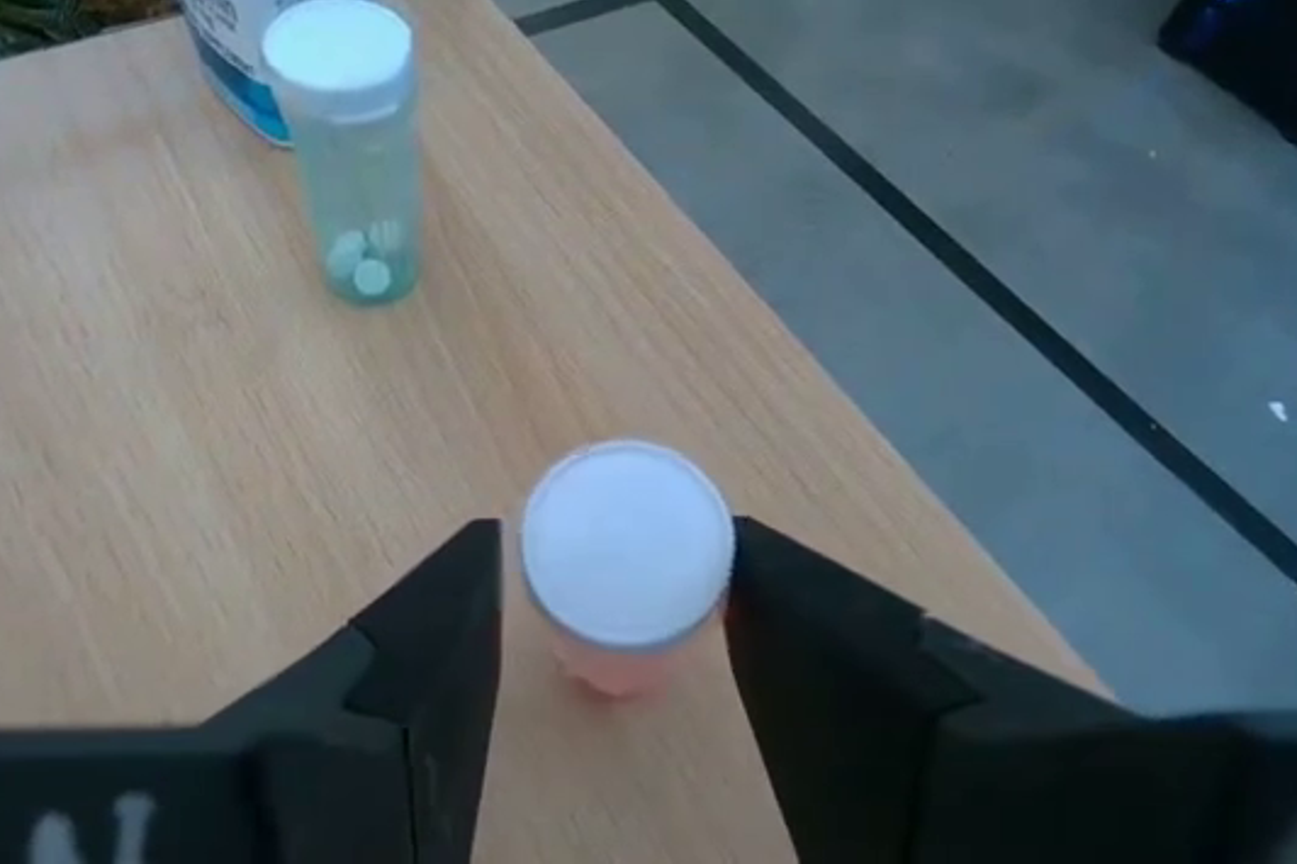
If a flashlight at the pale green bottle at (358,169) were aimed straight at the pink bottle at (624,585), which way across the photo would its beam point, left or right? right
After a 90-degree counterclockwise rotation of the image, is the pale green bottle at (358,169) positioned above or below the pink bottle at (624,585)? below
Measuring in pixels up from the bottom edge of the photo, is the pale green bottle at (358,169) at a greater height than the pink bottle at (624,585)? yes
